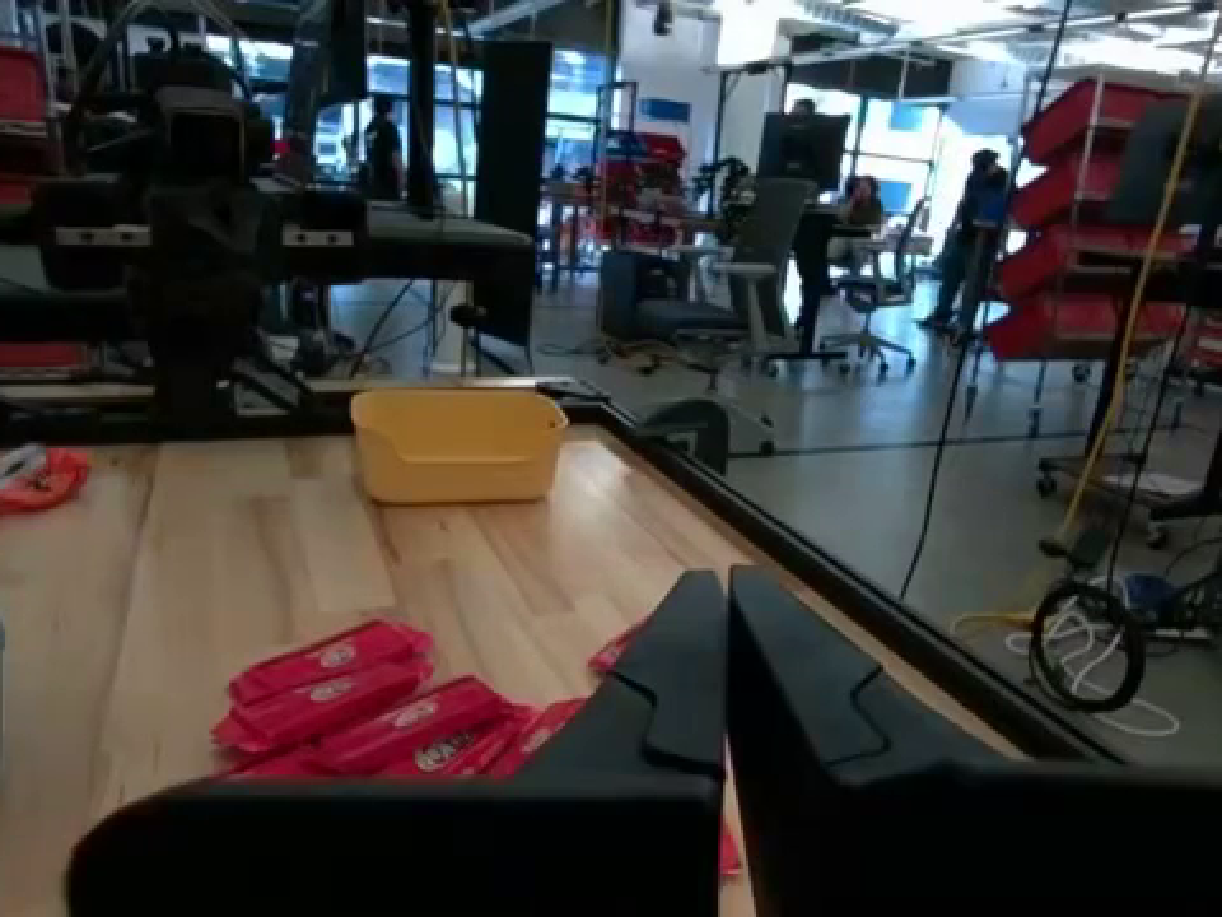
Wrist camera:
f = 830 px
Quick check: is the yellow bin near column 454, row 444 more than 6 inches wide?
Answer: No.
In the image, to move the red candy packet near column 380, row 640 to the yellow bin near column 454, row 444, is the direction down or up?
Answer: Up.
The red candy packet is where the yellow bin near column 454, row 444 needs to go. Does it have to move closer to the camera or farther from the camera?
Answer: Closer.
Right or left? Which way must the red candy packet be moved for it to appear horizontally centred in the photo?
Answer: Right.
